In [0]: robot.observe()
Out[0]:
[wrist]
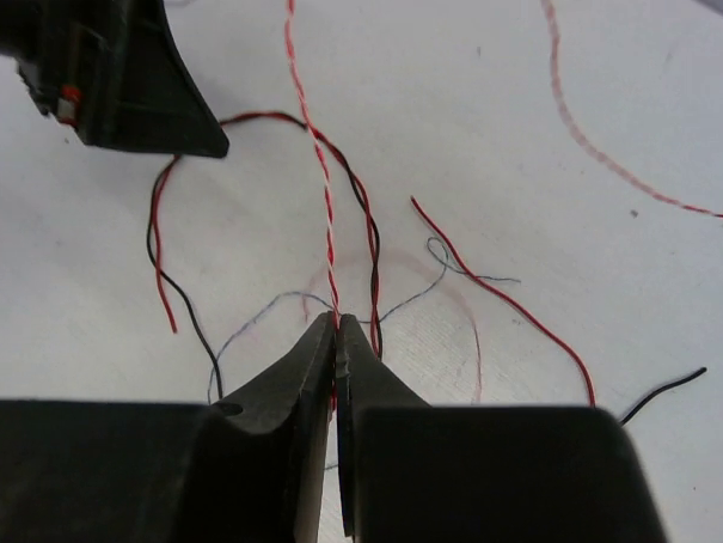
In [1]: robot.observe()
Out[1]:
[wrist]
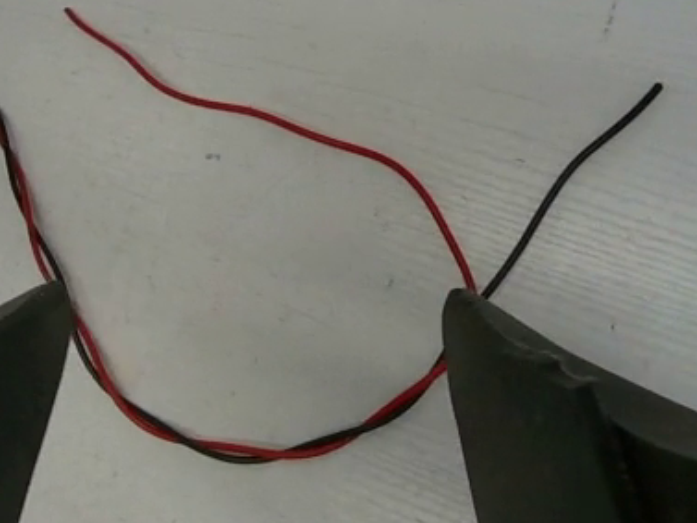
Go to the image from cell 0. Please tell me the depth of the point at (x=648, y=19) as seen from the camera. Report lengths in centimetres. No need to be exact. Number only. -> 43
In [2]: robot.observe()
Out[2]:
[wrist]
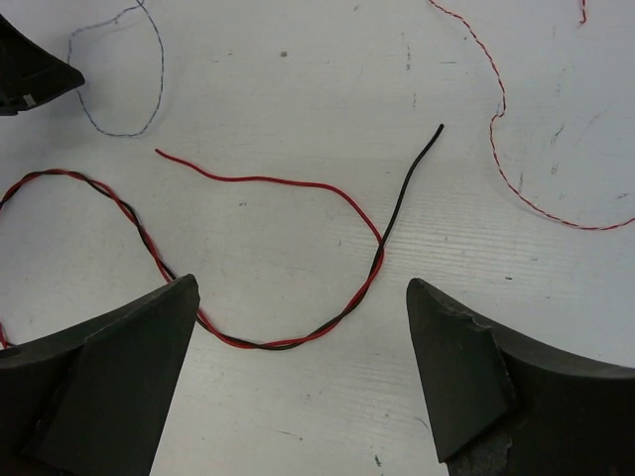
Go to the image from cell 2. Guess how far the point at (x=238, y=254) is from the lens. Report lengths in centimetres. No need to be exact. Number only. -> 34
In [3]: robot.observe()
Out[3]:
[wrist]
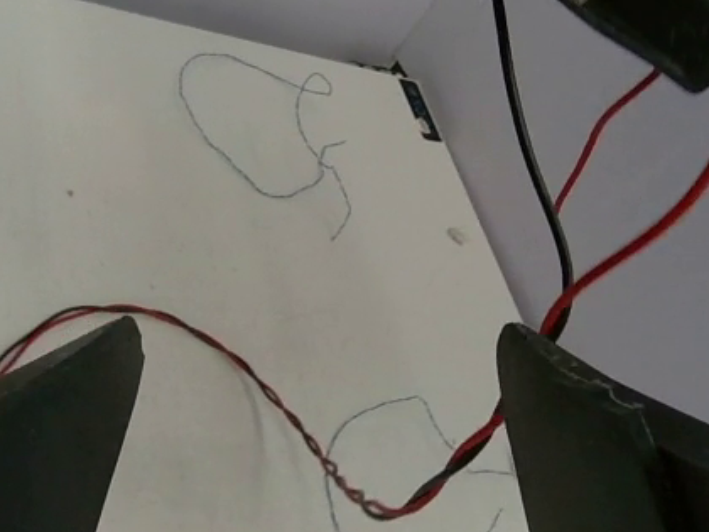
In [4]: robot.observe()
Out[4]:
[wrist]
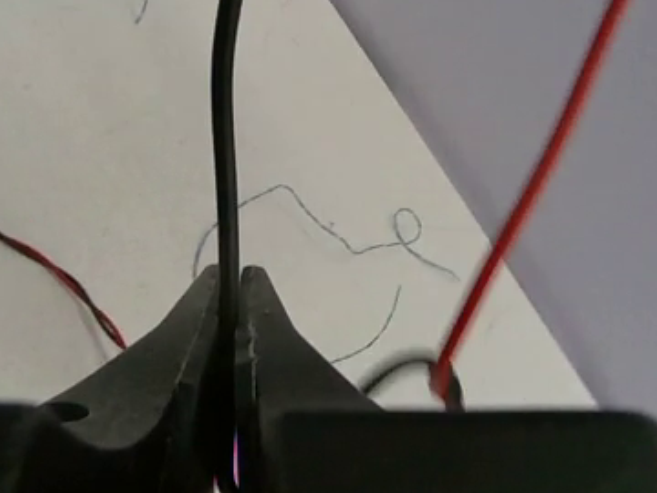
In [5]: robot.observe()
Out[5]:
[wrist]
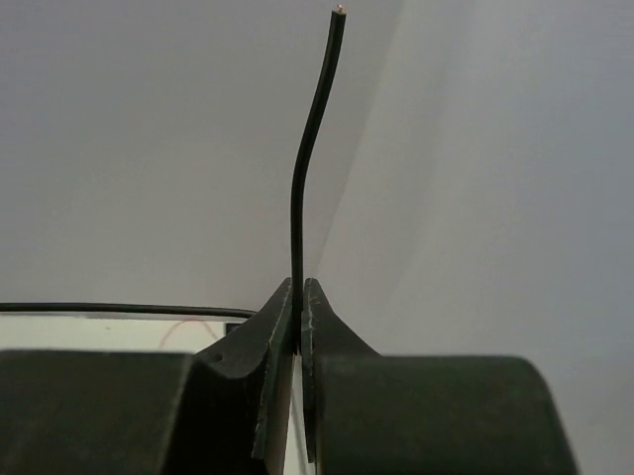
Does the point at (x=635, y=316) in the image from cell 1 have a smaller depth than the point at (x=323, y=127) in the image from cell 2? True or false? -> true
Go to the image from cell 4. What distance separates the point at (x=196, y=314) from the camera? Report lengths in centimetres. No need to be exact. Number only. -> 11
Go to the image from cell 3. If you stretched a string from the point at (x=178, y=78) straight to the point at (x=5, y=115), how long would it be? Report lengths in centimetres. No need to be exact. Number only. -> 19
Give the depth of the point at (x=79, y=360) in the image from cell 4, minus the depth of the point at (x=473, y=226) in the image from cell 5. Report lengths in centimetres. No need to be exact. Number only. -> 9
